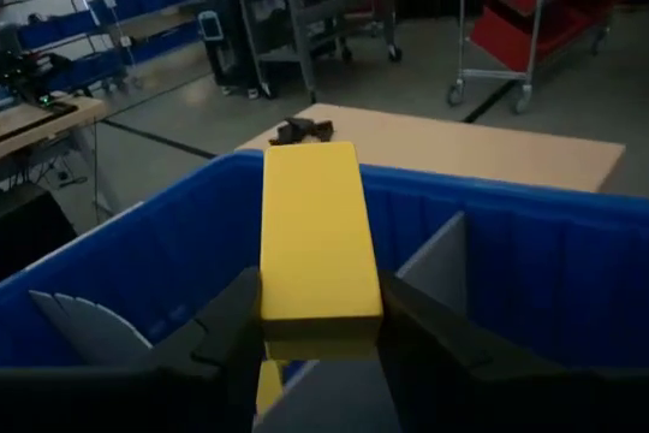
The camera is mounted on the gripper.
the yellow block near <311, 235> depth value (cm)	10.2
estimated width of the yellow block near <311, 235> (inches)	1.1
